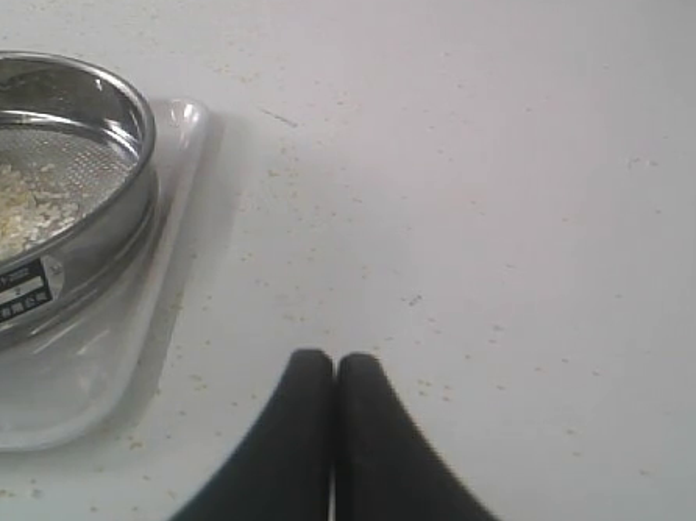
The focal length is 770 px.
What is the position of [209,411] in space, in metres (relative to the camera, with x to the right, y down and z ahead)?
(-0.057, 0.062, 0.326)

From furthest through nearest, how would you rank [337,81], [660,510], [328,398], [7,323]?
[337,81] > [7,323] > [660,510] > [328,398]

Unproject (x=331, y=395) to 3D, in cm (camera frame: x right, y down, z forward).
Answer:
(-0.2, 1.8, 10.3)

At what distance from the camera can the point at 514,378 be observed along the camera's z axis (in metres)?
0.334

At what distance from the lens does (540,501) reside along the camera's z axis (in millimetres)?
293

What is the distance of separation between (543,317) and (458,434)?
76mm

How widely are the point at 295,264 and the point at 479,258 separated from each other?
0.092 metres

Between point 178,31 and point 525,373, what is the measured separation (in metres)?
0.399

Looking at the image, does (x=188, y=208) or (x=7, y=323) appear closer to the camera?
(x=7, y=323)

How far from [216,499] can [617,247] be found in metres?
0.346

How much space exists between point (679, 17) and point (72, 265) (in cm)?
46.8

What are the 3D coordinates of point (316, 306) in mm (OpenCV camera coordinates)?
(-15, 22, 367)

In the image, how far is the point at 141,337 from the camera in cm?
34.9

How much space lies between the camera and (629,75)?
51.1 cm

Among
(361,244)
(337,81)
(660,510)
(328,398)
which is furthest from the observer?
(337,81)

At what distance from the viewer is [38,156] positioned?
44.5cm

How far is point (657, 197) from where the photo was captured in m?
0.417

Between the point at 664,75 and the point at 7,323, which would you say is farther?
the point at 664,75

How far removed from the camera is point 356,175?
1.451 ft

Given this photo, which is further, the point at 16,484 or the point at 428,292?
the point at 428,292

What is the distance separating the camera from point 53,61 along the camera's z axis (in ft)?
1.450

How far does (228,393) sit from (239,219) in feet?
0.379

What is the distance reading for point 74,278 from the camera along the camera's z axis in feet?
1.153
